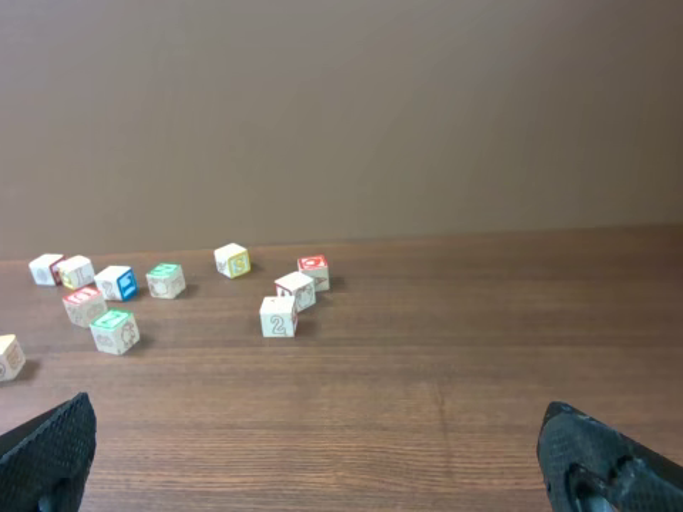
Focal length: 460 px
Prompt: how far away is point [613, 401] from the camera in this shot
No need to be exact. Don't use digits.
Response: Thirty-five centimetres.

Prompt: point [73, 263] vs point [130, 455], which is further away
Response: Point [73, 263].

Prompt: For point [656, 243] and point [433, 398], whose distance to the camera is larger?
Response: Point [656, 243].

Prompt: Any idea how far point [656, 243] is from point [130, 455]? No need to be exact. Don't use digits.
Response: Sixty-one centimetres.

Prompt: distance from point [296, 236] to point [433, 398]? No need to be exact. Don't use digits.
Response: Thirty-three centimetres.

